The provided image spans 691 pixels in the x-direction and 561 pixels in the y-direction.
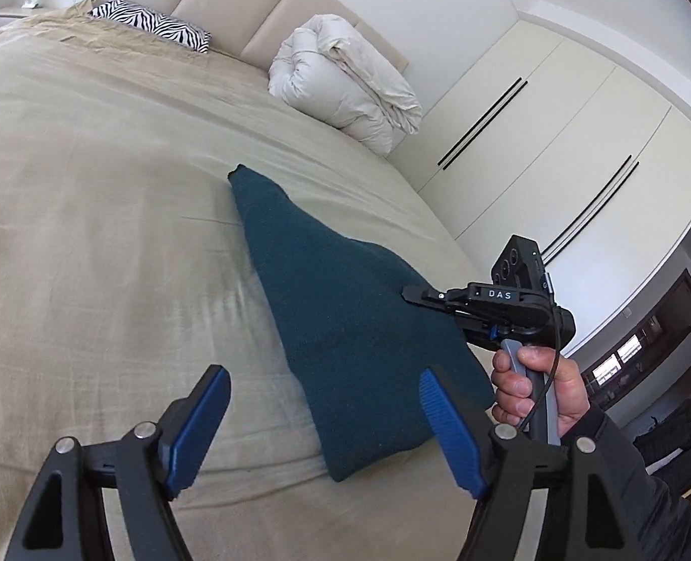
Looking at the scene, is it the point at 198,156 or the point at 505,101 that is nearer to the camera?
the point at 198,156

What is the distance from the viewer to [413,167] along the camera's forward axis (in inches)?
89.29

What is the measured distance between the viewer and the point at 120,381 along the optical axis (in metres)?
0.134

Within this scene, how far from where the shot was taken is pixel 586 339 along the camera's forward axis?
4.192ft

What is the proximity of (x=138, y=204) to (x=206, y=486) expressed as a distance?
0.233 meters

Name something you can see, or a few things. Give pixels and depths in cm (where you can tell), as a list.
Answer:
- duvet (348, 78): 105.3 cm
- dark teal garment (348, 309)
- beige bed (71, 218): 16.0 cm

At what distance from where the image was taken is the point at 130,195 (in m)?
0.222

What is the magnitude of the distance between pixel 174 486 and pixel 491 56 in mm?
2806

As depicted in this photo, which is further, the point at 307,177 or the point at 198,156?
the point at 307,177

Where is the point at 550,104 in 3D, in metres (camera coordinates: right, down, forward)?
(1.399, -1.165, 1.472)

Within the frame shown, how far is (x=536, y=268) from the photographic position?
27.3 cm

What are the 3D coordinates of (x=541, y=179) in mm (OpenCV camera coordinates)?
(1217, -616, 1543)

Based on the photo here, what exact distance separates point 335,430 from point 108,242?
0.706ft

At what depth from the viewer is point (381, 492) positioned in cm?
20.4

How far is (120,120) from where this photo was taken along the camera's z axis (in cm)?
27.7

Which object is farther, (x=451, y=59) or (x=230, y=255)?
(x=451, y=59)

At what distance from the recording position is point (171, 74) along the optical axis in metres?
0.537

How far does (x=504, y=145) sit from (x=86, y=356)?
2236 millimetres
